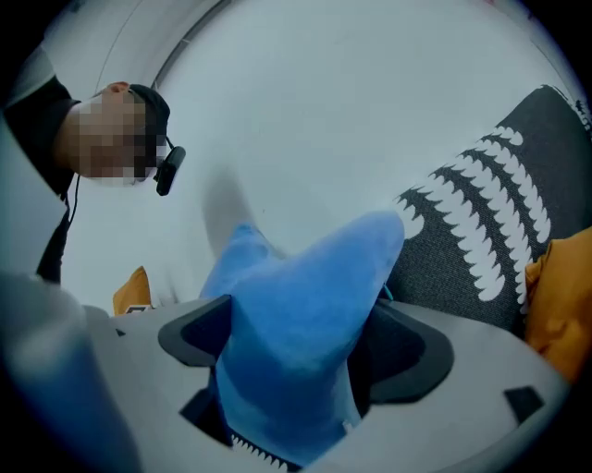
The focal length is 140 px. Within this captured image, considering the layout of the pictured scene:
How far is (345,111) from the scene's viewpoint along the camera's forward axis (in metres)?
0.194

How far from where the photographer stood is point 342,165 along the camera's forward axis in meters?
0.213

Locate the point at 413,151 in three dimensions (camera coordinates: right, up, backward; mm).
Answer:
(186, 129, -165)

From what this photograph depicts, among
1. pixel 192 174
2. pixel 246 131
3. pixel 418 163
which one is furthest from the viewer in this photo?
pixel 192 174

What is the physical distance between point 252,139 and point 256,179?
0.314ft

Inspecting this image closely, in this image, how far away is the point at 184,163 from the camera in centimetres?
38.2

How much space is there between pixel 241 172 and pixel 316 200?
0.609ft

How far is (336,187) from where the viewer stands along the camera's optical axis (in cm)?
22.2

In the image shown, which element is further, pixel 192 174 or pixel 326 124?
pixel 192 174

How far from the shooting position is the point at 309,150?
0.751 ft

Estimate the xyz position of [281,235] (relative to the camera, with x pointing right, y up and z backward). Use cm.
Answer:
(-3.0, -0.4, -27.4)

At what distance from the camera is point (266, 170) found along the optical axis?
0.874ft

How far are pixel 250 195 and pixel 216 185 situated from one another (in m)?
0.122

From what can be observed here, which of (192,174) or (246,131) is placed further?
(192,174)

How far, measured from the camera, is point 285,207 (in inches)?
10.34

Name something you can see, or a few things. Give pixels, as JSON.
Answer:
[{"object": "plush", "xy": [297, 323]}]

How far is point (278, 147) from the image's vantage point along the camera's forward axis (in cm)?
25.0

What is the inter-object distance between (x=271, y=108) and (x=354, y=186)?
0.246m
